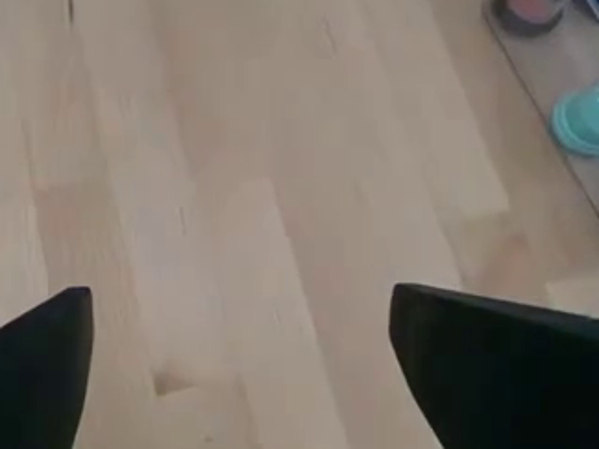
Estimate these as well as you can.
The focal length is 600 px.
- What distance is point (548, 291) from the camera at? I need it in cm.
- 38.4 cm
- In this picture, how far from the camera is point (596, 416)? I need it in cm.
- 6.8 cm
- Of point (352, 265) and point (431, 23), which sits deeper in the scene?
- Point (431, 23)
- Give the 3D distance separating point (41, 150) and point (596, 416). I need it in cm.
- 33.7 cm
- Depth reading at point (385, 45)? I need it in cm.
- 41.2 cm
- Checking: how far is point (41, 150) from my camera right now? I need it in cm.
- 34.2 cm
